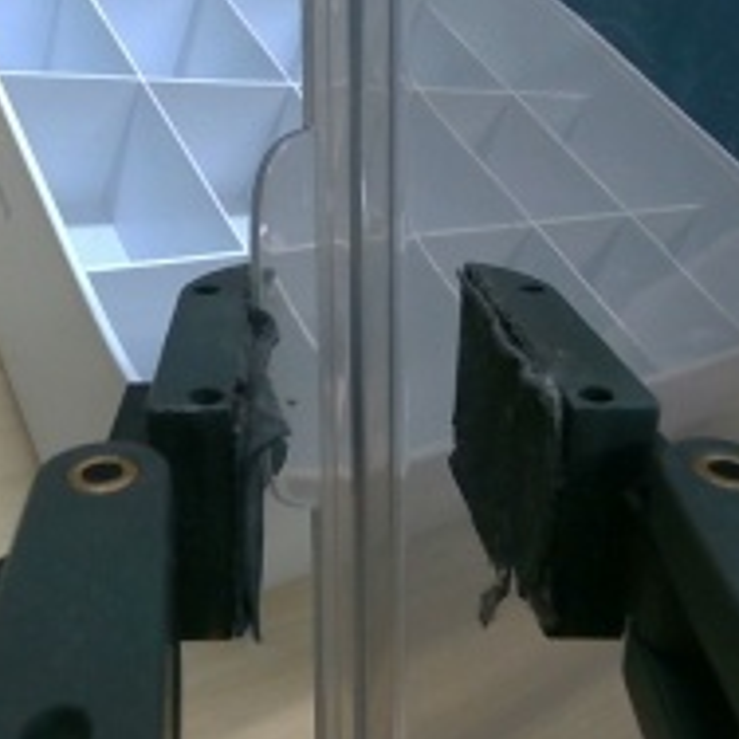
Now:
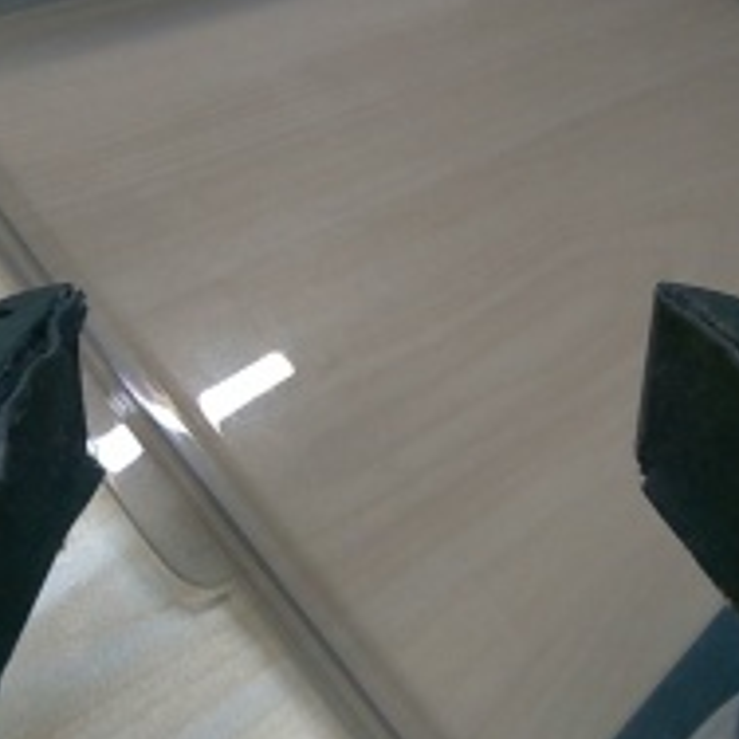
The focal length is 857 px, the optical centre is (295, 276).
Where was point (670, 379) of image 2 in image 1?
on the gripper
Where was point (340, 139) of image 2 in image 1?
out of view
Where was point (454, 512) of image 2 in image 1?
out of view
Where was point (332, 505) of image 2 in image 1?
out of view
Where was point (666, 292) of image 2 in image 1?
on the gripper
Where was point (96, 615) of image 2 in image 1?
out of view
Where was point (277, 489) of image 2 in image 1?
out of view
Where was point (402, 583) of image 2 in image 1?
out of view
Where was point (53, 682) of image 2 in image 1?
out of view
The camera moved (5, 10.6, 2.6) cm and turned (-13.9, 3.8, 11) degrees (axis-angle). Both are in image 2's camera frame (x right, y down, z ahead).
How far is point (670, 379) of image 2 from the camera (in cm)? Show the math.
Same point in image 1: it moves with the camera, so can't triangulate
Estimated depth ≈ 9.1 cm
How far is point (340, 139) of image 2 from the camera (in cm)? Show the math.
Same point in image 1: out of view, so can't triangulate
Estimated depth ≈ 21.7 cm
